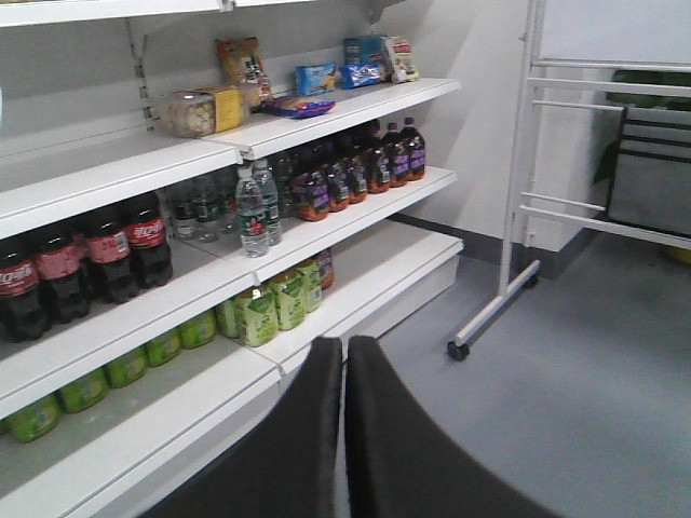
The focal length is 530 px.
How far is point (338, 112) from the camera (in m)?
1.36
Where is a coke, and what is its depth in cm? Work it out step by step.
Position in the image: (145, 229)
Edge pixels: (129, 244), (165, 236)
Size in the image = √((165 - 129)² + (244 - 236)²) = 37 px
True size ≈ 7.5 cm
Distance from the camera = focal length · true size / size in the image = 530 · 7.5 / 37 = 107.4 cm
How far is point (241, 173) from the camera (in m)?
1.21
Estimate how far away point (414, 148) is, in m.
1.67
